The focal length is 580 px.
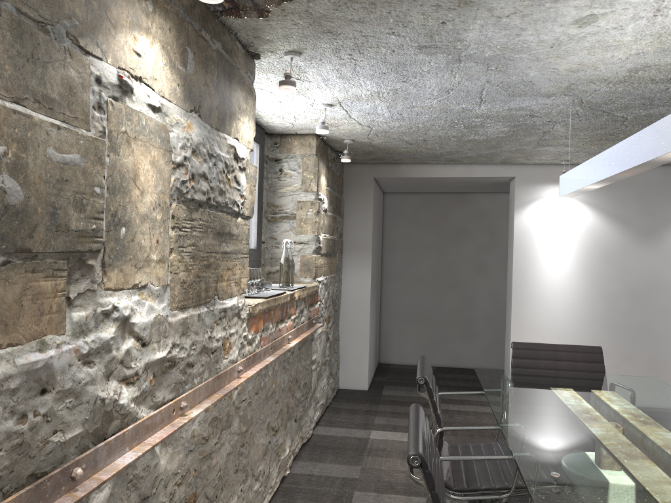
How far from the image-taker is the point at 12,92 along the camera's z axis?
1066mm

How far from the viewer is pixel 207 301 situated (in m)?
2.07

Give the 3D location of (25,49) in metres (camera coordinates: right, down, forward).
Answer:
(-0.59, -0.38, 1.10)

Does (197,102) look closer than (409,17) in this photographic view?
Yes

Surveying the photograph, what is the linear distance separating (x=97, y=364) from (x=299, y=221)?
2916 mm

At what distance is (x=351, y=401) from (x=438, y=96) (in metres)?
2.93

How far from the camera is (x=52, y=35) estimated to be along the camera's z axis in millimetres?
1181

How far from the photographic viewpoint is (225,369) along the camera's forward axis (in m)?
2.24

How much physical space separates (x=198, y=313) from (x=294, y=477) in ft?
5.77

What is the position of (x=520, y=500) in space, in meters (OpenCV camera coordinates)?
(0.99, 1.34, 3.12)

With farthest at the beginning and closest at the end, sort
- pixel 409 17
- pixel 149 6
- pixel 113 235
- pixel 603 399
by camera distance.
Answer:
pixel 603 399 → pixel 409 17 → pixel 149 6 → pixel 113 235

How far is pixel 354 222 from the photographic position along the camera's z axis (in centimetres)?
551

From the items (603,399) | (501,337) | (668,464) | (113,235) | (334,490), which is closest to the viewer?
(113,235)

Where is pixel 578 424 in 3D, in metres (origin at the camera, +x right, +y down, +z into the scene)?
(0.88, 0.63, 2.10)

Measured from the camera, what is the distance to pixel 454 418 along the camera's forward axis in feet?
15.2

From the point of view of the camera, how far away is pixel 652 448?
1859mm

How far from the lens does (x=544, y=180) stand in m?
5.26

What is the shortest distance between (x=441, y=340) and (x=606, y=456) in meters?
5.00

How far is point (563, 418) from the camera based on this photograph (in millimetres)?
2179

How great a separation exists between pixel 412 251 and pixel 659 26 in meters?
4.78

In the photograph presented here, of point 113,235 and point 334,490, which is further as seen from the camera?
point 334,490

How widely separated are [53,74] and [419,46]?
1.56 m

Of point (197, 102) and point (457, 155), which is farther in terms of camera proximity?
point (457, 155)
